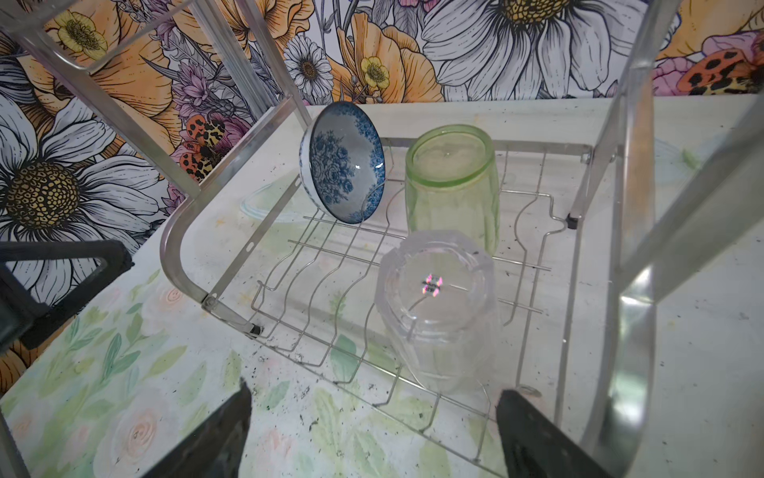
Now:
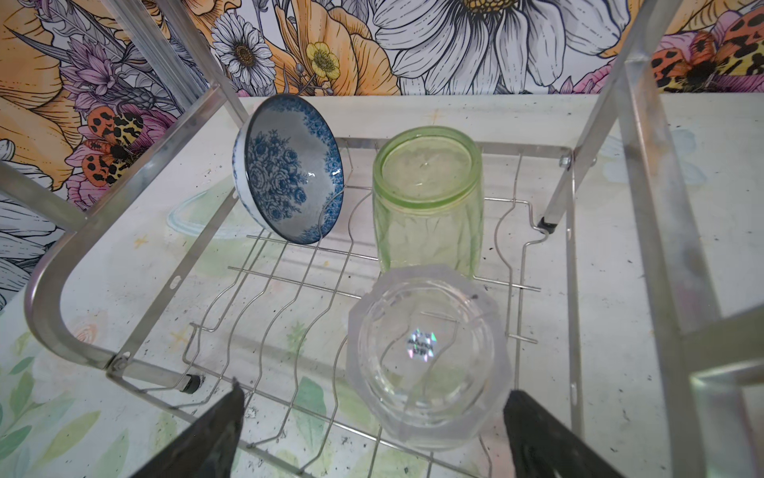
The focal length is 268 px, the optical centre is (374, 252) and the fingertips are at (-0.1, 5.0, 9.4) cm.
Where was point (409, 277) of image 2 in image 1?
[427, 234]
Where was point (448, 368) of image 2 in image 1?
[449, 301]
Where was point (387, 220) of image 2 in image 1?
[415, 198]
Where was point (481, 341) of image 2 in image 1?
[478, 287]
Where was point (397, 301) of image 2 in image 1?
[417, 251]
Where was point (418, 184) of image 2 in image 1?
[441, 169]
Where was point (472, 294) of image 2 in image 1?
[474, 251]
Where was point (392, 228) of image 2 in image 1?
[418, 204]
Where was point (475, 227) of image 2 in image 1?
[488, 206]
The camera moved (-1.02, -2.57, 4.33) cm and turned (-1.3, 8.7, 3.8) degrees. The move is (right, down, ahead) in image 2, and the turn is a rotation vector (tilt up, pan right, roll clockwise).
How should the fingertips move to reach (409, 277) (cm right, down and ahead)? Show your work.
Match in image 1: (427, 234)
Lens distortion: small, but non-square pixels can throw off triangulation
Depth ≈ 12.3 cm
Right of the camera = (x − centre x) × depth ÷ focal length = (409 − 374) × 12.3 ÷ 268 = 1.6 cm
Down from the camera = (y − centre y) × depth ÷ focal length = (277 − 252) × 12.3 ÷ 268 = 1.1 cm
Offset = (right, down, depth) − fingertips = (1.6, 1.1, 12.3) − (-0.1, 5.0, 9.4) = (1.7, -3.9, 2.9) cm
Is that point where the fingertips would close? no
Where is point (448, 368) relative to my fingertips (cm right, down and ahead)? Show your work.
Match in image 1: (449, 301)
Lens distortion: small
Corrected for the turn = (449, 301) rotated by (1.3, -8.7, -3.8) degrees = (409, 290)
Disparity in y = 290 − 368 = -78 px
Pixels from centre = 290 − 252 = 38 px
Depth = (focal length × move down − pixels from centre × move ahead) ÷ disparity = (268 × (-2.57) − 38 × 4.33) ÷ (-78) = (-688.76 − 164.54) ÷ (-78) = -853.3 ÷ (-78) = 10.9 cm
Right of the camera ≈ 3.0 cm
Down from the camera ≈ 4.4 cm
Offset = (right, down, depth) − fingertips = (3.0, 4.4, 10.9) − (-0.1, 5.0, 9.4) = (3.1, -0.6, 1.5) cm
Is that point where the fingertips would close? no
